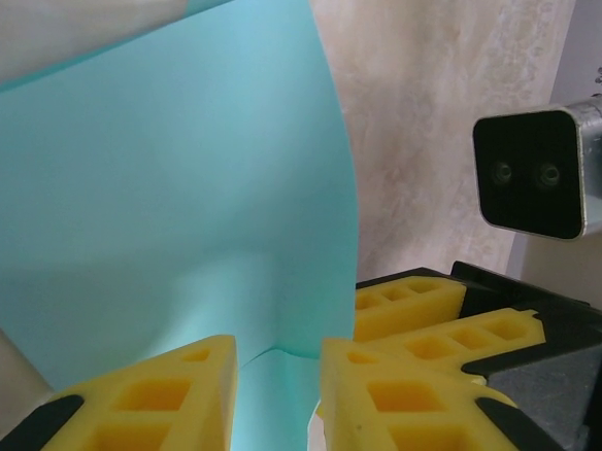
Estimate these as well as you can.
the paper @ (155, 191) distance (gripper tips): 48 mm
